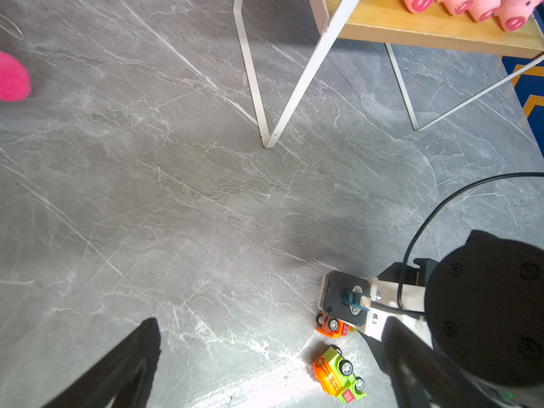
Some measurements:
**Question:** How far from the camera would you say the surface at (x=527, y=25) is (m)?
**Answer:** 0.241 metres

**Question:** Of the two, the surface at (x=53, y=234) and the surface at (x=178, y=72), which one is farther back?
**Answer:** The surface at (x=178, y=72)

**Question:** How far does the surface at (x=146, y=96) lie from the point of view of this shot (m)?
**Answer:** 0.261 metres

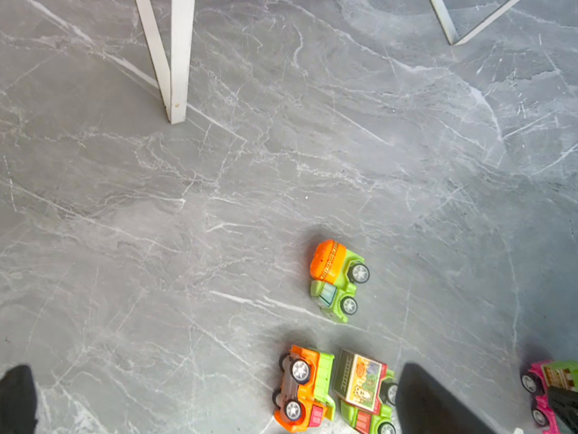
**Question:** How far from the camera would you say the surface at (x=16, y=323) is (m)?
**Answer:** 0.237 metres

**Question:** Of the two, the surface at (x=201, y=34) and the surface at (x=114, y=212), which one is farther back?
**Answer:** The surface at (x=201, y=34)

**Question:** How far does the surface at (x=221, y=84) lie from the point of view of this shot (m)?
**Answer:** 0.308 metres

